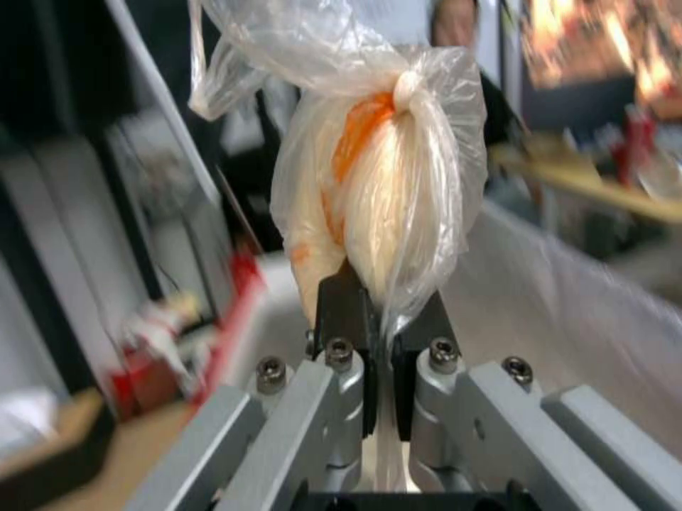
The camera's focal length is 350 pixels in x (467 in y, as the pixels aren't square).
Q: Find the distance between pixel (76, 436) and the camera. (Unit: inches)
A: Roughly 21.7 inches.
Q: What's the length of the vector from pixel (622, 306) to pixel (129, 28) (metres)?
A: 1.087 metres
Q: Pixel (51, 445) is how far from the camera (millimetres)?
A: It's 545 millimetres away.
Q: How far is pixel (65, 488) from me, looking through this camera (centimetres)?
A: Roughly 55.9 centimetres.
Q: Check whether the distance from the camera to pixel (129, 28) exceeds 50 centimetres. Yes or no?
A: yes
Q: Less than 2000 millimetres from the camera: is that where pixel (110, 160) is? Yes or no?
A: yes
